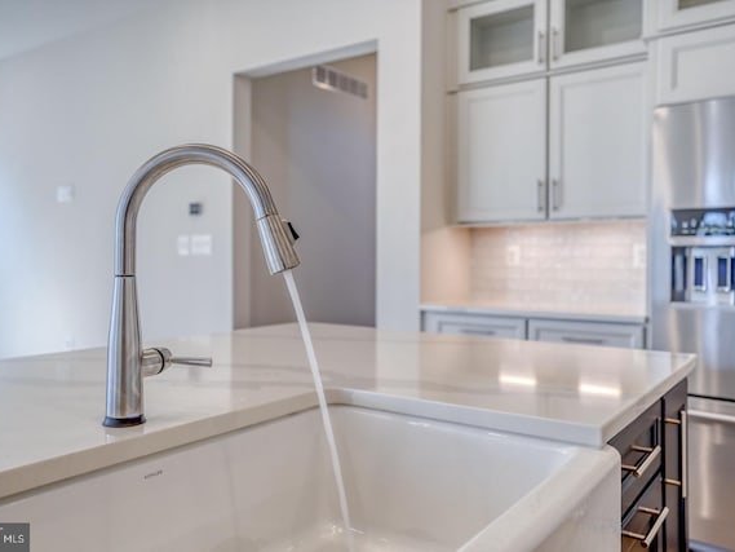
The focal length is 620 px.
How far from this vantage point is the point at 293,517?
1026 millimetres

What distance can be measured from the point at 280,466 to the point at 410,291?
237 centimetres

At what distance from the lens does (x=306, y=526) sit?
1.04 meters

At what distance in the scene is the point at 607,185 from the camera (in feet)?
9.94

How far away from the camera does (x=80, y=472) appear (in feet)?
2.39

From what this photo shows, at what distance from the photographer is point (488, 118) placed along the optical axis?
3.37 meters

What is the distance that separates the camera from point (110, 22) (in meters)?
4.73

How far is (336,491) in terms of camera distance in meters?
1.08

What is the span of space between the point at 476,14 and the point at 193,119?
1.98 m

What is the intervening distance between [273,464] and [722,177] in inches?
87.9

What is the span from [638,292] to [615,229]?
1.16 feet

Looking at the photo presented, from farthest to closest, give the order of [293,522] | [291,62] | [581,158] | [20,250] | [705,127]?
[20,250] → [291,62] → [581,158] → [705,127] → [293,522]

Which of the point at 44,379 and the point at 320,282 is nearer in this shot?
the point at 44,379

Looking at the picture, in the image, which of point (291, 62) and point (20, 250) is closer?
point (291, 62)

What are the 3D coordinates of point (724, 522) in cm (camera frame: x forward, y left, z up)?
(240, -136, -94)

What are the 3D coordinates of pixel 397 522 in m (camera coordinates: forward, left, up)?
(1.02, -0.05, -0.40)

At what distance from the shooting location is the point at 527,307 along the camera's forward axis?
11.0 feet

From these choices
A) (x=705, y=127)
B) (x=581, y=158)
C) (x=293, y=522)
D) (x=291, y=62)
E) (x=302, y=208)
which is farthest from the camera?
(x=302, y=208)

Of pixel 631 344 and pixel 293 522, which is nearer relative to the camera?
pixel 293 522

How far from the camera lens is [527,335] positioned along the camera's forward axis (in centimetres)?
295

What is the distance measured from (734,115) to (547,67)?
0.99 meters

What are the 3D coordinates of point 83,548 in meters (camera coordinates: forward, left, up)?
(0.72, 0.34, -0.32)

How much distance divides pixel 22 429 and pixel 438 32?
3.15 m
